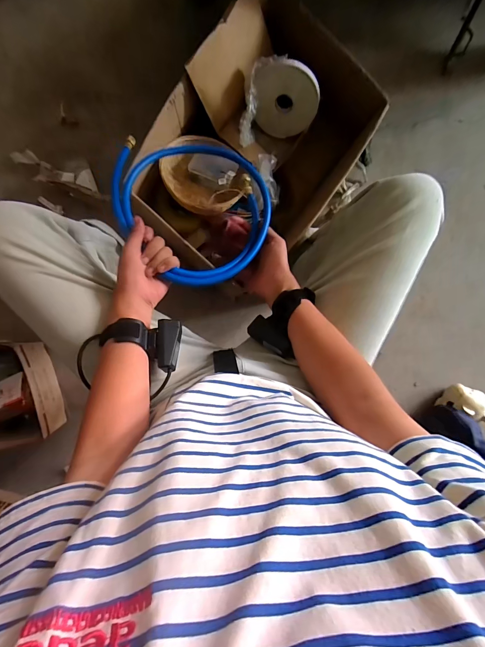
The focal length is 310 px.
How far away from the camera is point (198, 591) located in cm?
14.3

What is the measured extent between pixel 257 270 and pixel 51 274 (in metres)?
0.292

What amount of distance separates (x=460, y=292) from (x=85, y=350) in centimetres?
112.4

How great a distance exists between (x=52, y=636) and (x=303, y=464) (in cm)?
17.0

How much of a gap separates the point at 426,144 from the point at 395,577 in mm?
1172

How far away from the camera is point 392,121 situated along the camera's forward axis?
38.31 inches

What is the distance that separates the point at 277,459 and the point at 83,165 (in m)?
0.919

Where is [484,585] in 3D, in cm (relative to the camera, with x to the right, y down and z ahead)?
(12.5, 13.7, 15.2)

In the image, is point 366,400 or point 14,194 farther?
point 14,194

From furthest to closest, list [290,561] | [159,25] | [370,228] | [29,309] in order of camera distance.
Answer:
1. [159,25]
2. [370,228]
3. [29,309]
4. [290,561]

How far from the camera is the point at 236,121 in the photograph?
2.779 ft

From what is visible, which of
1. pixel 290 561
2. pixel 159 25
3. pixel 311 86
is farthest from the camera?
pixel 159 25

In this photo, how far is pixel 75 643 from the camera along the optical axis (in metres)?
0.126

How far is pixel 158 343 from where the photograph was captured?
1.361ft

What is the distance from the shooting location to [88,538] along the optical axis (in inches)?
6.87

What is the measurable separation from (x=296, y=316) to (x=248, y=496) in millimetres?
292

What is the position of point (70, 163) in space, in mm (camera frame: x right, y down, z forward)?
(-451, -405, 850)

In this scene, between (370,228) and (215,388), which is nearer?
(215,388)

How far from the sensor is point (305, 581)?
6.01 inches

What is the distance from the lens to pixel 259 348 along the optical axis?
1.621 ft

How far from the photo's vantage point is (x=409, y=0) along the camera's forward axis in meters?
0.949

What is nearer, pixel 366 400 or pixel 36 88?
pixel 366 400

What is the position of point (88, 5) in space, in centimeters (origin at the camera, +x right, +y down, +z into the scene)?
(-38.2, -76.9, 85.2)
